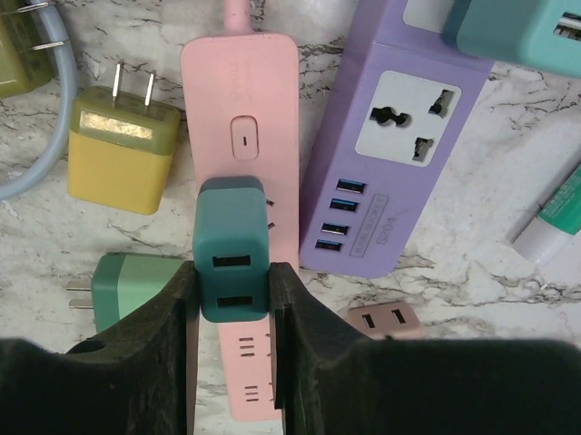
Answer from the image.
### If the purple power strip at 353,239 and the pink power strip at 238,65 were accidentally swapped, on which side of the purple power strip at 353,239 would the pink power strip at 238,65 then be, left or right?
Right

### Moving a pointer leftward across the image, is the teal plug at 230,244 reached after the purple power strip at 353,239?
Yes

